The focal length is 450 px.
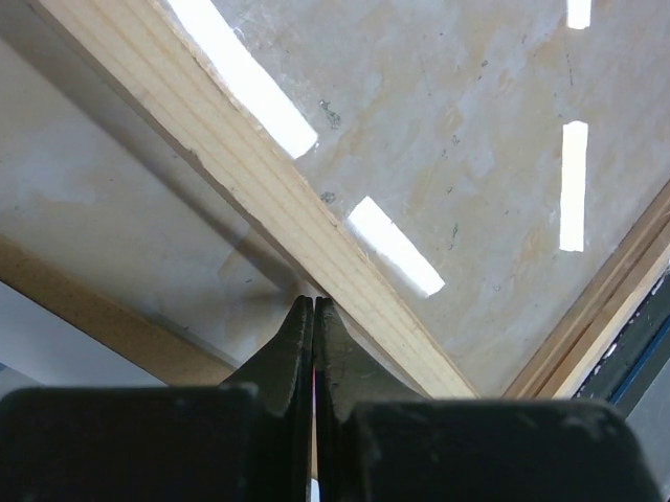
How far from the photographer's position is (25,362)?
0.341 feet

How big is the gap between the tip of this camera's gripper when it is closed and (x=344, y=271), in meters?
0.017

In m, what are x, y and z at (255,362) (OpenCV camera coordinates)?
(-0.016, 0.023, 0.092)

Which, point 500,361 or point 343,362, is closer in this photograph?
point 343,362

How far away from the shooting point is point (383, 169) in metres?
0.153

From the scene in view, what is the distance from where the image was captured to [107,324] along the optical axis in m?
0.116

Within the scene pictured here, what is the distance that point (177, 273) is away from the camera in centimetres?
12.3

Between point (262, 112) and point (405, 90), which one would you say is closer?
point (262, 112)

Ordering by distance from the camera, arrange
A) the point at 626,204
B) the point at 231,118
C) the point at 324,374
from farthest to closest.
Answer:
the point at 626,204, the point at 231,118, the point at 324,374

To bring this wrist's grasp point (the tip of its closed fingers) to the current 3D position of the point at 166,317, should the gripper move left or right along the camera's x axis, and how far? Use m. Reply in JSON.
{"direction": "left", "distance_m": 0.041}

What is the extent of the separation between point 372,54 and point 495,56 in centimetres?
5.7

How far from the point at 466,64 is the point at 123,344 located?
14.2 cm

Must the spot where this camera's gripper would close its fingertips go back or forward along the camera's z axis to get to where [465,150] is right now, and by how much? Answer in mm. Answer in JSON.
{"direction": "forward", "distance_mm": 25}

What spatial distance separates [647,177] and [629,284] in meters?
0.068

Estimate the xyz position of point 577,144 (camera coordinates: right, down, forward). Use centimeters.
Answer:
(11.5, -5.0, 21.8)

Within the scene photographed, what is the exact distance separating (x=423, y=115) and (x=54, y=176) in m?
0.113

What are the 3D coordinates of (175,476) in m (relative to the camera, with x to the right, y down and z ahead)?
(-0.011, 0.015, 0.029)

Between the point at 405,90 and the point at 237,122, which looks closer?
the point at 237,122

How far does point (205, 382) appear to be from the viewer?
5.48 inches

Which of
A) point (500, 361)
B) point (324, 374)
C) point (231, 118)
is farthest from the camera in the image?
point (500, 361)

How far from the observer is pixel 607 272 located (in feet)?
0.939

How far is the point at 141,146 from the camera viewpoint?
10.6cm

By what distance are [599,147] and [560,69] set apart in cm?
6.1

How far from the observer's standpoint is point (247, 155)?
113 mm

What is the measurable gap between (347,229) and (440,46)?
6.7cm

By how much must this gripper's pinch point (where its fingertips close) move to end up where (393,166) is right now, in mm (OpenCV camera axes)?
(26, -48, 6)

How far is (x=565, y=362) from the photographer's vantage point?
281mm
